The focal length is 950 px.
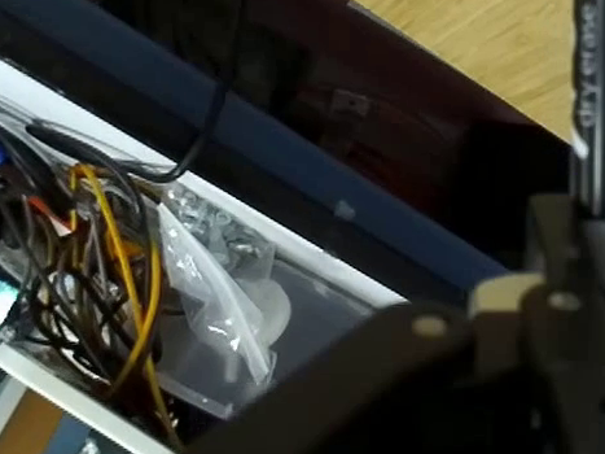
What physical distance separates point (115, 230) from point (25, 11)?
0.628ft

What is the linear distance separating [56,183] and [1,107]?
89mm

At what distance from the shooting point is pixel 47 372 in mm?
722

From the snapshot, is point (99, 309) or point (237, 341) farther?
point (99, 309)

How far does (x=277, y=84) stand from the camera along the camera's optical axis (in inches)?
48.39

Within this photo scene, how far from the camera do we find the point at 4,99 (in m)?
0.748

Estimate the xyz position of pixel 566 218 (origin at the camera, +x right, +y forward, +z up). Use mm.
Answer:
(43, 153, 1)

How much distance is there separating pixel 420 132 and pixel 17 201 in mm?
560

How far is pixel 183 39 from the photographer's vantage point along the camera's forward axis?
1207mm

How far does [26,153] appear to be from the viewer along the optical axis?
800 millimetres

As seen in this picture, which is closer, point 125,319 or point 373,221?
point 373,221

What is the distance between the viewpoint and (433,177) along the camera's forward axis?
126.8 cm

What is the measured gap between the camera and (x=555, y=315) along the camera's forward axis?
122 millimetres

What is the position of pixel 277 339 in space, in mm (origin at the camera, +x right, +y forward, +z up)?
(-18, 821, -93)

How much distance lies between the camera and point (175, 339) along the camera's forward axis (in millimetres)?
806

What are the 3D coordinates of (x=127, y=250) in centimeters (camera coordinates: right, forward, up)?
(-13.6, 79.4, -1.8)

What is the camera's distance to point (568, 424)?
0.307ft

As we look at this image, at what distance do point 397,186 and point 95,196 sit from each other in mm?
544

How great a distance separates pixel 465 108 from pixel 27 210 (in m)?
0.579

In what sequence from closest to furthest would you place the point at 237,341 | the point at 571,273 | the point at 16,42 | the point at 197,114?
the point at 571,273
the point at 16,42
the point at 197,114
the point at 237,341

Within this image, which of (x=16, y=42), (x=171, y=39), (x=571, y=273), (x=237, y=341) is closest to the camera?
(x=571, y=273)

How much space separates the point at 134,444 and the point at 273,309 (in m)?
0.151

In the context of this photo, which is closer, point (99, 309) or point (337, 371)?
point (337, 371)
